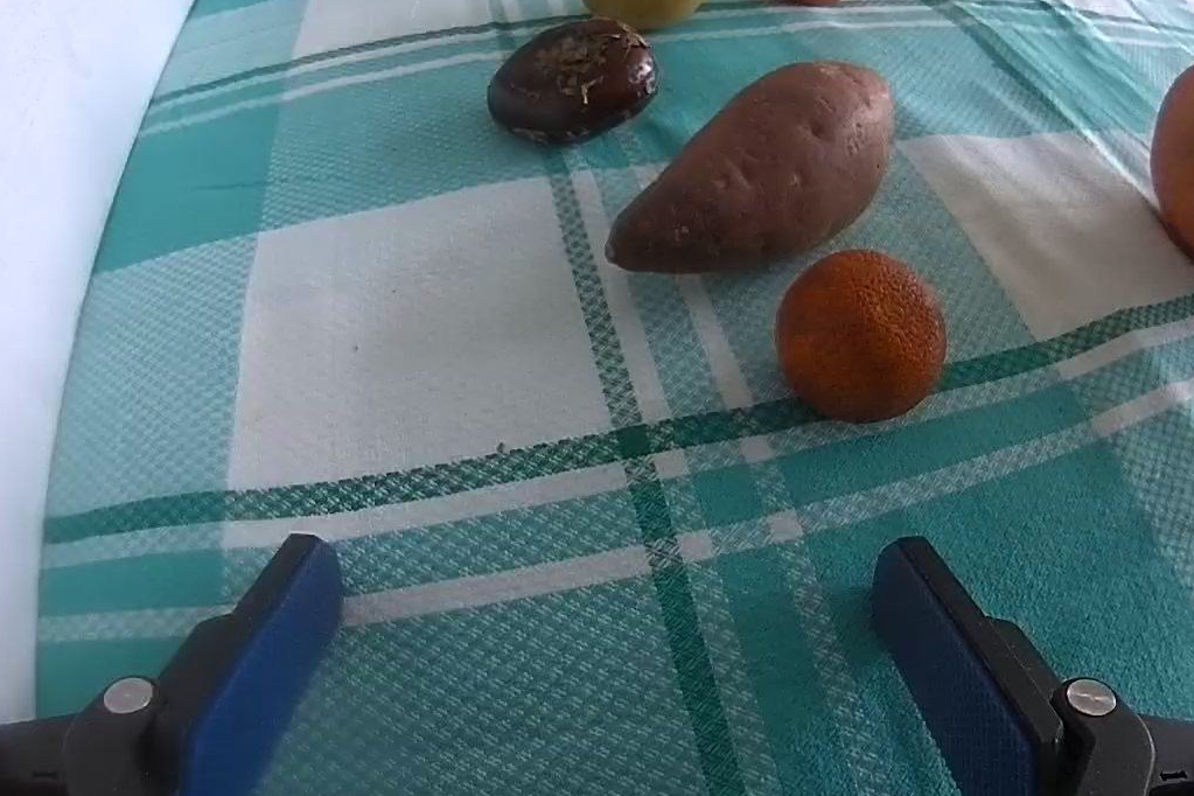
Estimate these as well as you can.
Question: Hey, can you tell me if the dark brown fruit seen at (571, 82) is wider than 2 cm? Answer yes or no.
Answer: yes

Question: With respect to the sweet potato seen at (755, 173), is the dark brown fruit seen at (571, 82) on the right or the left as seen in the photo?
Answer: left

